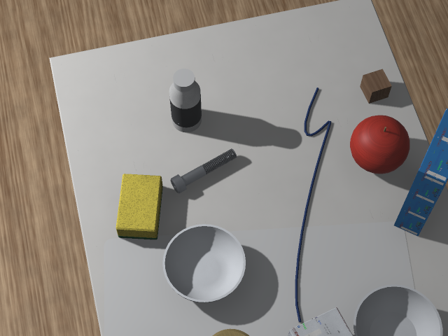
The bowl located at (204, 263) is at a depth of 1.19m.
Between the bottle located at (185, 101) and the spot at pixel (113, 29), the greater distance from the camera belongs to the spot at pixel (113, 29).
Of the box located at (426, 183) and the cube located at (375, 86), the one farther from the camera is the cube.
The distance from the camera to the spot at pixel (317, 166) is 1.26m.
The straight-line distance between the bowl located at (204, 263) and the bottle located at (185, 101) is 0.23m.
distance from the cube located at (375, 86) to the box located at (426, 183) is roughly 0.25m
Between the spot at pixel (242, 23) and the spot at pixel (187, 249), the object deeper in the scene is the spot at pixel (242, 23).
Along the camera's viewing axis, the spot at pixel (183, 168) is 1.26m out.
